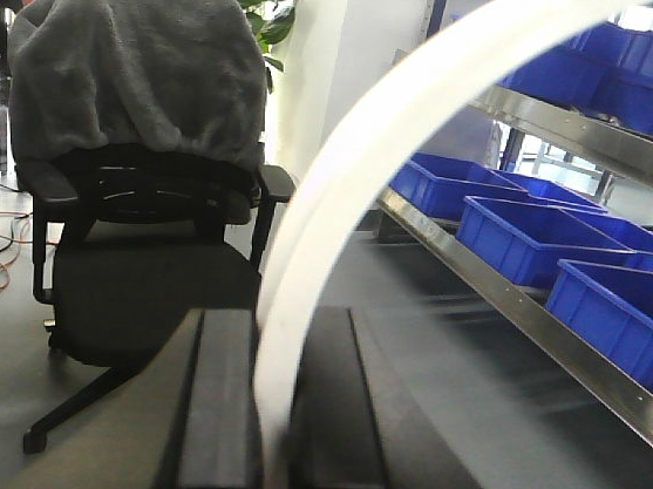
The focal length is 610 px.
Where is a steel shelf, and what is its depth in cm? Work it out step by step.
Pixel: (489, 279)
Edges: (513, 324), (535, 299)
Apparent size = sqrt((535 - 513)^2 + (324 - 299)^2) = 33 px
True size ≈ 9.7 cm
Distance from the camera = focal length * true size / apparent size = 610 * 9.7 / 33 = 179.3 cm
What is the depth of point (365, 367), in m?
0.088
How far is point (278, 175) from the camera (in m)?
1.477
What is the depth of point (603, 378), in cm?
144.7
